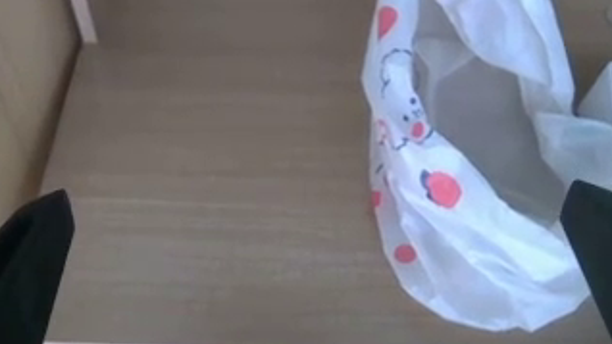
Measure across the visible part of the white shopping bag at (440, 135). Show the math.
Actual span: about 19.6 cm
Edges: (370, 173), (568, 67)
Span in pixels = sqrt((568 - 370)^2 + (173 - 67)^2) = 225 px
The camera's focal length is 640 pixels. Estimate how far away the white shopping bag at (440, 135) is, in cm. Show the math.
Depth = focal length * actual span / span in pixels = 640 * 19.6 / 225 = 55.8 cm
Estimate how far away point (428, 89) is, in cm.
61.4
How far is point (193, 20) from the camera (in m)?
0.673
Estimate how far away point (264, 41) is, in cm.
65.6
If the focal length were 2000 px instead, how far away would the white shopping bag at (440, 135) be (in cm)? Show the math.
Depth = focal length * actual span / span in pixels = 2000 * 19.6 / 225 = 174.2 cm
